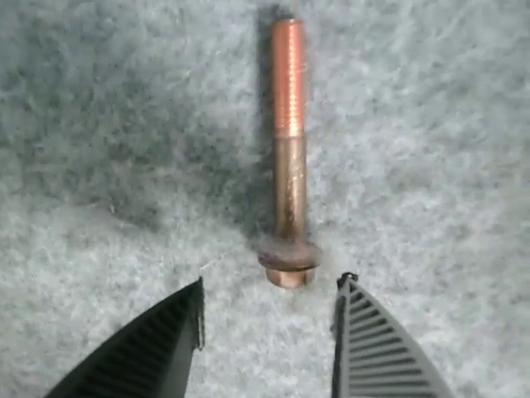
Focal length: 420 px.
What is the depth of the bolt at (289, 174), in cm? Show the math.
Physical size ≈ 7.5 cm
Opposite edges: (289, 19), (289, 287)
Size in the image = 287 - 19 = 268 px
Depth = focal length · physical size / size in the image = 420 · 7.5 / 268 = 11.8 cm
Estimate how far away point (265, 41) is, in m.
0.114
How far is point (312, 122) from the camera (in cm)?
12.2
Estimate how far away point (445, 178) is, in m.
0.127
